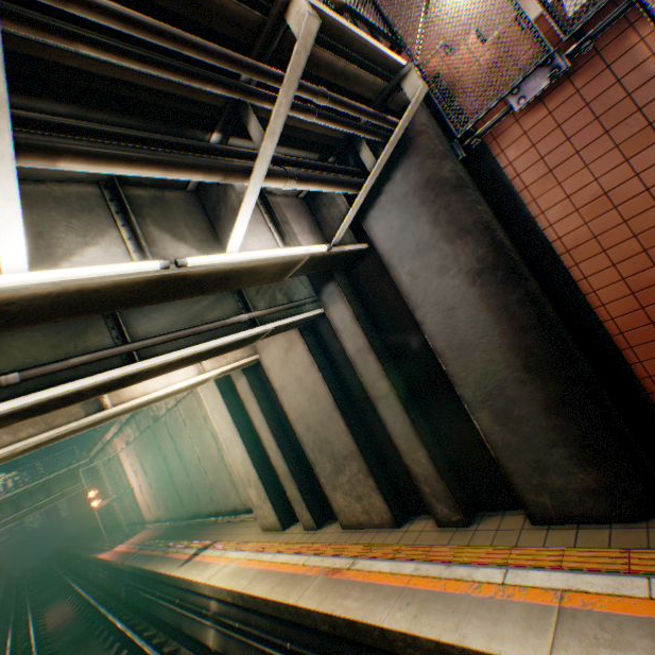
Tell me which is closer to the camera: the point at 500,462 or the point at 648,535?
the point at 648,535

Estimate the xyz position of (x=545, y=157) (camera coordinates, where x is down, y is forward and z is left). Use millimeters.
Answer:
(-2036, 4046, -2607)

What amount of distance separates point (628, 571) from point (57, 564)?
48033 mm

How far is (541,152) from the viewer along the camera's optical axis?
13.3 ft

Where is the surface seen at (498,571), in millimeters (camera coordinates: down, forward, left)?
(2959, 4158, -2075)

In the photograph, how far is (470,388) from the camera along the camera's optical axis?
4.73 meters

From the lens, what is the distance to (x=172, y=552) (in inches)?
490

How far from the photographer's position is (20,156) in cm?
212

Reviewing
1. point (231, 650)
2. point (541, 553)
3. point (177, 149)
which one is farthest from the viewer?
point (231, 650)

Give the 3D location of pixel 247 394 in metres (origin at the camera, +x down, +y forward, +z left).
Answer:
(1.68, 8.56, 2.00)

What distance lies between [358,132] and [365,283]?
97.0 inches

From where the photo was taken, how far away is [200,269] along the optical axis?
344cm

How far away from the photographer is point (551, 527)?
14.5ft

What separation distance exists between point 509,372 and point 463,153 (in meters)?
2.92

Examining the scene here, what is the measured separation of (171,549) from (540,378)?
47.3 feet

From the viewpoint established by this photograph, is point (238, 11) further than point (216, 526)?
No

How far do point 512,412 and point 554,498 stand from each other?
3.87 ft

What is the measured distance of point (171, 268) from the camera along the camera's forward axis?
325 centimetres

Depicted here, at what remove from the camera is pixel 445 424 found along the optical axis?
18.2ft

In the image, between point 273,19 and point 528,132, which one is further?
point 528,132

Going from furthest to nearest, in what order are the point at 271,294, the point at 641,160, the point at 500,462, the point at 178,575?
1. the point at 178,575
2. the point at 271,294
3. the point at 500,462
4. the point at 641,160

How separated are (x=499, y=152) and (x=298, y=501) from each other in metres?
8.03

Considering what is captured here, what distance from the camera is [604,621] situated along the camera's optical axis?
306 centimetres
